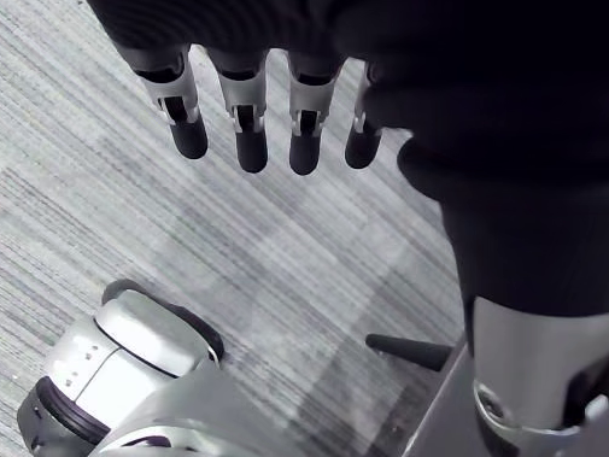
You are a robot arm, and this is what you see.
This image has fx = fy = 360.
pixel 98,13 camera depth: 75 millimeters
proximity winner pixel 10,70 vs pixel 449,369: pixel 449,369
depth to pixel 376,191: 685 millimeters
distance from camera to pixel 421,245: 699 millimeters
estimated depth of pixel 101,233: 560 millimeters
